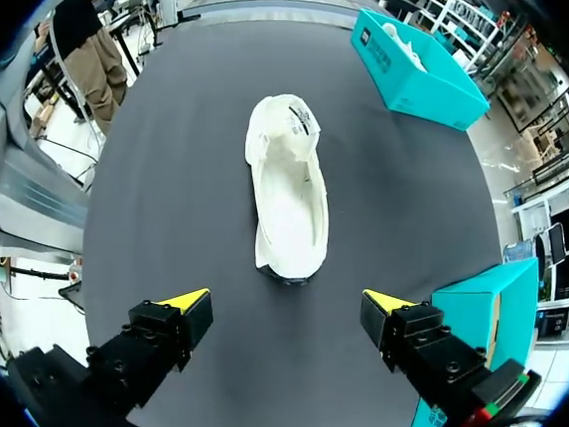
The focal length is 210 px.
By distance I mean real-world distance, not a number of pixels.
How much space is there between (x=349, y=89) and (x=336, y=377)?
56.6 centimetres

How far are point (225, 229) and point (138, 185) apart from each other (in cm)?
19.1

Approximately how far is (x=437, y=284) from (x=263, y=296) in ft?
1.018

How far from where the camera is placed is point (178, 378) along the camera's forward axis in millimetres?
222

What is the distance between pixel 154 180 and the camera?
309 millimetres

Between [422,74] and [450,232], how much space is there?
32.2 centimetres

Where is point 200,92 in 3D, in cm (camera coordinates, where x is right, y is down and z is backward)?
(-18.3, -26.2, -37.2)

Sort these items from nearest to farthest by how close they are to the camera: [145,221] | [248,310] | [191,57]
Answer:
[248,310] → [145,221] → [191,57]

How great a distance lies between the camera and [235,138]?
1.116 ft

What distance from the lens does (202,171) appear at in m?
0.319

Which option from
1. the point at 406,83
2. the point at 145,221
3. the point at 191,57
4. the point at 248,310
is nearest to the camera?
the point at 248,310

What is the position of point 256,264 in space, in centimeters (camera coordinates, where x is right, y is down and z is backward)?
(-3.8, 7.0, -28.1)

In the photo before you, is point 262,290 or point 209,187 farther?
point 209,187

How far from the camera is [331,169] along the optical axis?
1.101ft

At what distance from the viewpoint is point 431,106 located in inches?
13.99

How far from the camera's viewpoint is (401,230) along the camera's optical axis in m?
0.315

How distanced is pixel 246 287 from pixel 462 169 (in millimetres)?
552

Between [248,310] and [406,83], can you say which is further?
[406,83]

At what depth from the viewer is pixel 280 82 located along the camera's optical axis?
39.1 cm

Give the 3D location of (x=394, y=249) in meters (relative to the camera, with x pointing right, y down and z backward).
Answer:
(0.180, 0.059, -0.304)

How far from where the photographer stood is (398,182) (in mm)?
340

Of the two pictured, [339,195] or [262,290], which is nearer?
[262,290]

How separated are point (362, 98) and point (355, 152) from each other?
16.4cm
